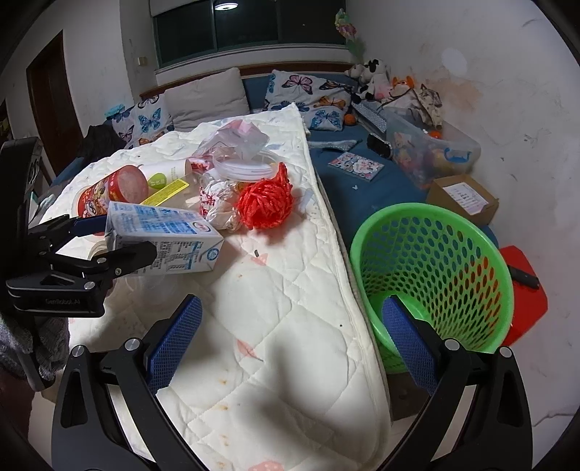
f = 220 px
For this photo, is the spot @ <218, 203> or the green basket @ <435, 275> closer to the camera? Reply in plain English. -> Comparing the spot @ <218, 203> with the green basket @ <435, 275>, the nearer to the camera is the spot @ <218, 203>.
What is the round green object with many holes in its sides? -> A plastic basket
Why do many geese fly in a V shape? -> Flying in a V lets each bird save energy by using the rising air from the wings of the bird ahead.
How far does the camera sit from the milk carton @ <163, 236>, in cm? Reply in plain English. -> The z-distance from the camera to the milk carton @ <163, 236> is 15.6 centimetres.
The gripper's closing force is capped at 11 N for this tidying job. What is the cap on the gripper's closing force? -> 11 N
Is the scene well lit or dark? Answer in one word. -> Well-lit
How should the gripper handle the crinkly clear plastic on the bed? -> Pinch it gently by a raised fold and lift it slowly so it doesn't slip or tear.
